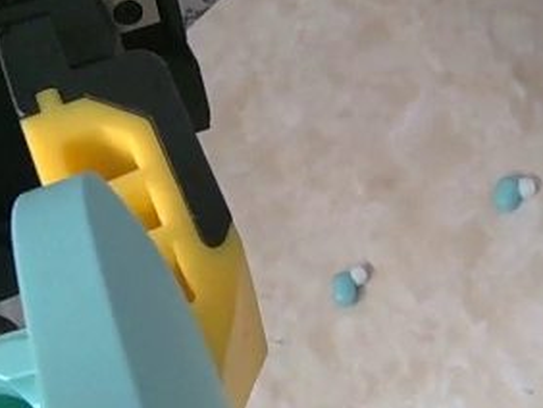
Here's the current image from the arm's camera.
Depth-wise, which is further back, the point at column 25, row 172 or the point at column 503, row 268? the point at column 503, row 268
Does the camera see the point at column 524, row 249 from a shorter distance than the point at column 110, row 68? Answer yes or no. no
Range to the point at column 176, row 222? ~12.4 cm
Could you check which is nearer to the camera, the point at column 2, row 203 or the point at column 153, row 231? the point at column 153, row 231
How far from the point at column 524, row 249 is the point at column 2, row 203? ~32.4 cm
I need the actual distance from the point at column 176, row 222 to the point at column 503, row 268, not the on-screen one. ~33.6 cm
